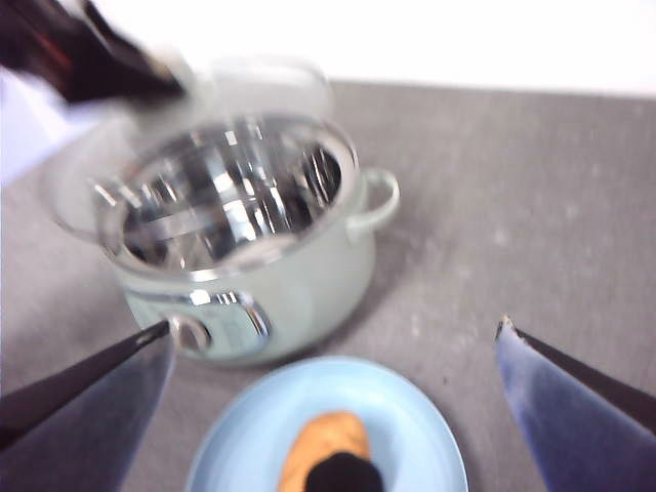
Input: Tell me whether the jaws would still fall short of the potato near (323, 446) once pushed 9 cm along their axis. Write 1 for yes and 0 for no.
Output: 1
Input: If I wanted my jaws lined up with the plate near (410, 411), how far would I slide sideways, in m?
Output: 0.060 m right.
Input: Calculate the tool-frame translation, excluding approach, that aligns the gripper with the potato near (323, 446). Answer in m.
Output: 0.008 m left and 0.165 m down.
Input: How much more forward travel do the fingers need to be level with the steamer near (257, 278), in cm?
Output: About 19.6 cm.
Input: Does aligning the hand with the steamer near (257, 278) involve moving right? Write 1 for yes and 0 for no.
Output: 0
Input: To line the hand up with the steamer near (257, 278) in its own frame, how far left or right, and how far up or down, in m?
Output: 0.058 m left and 0.075 m down.
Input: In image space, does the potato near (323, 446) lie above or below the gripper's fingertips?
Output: Below.
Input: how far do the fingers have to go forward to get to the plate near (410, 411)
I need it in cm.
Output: About 18.0 cm.
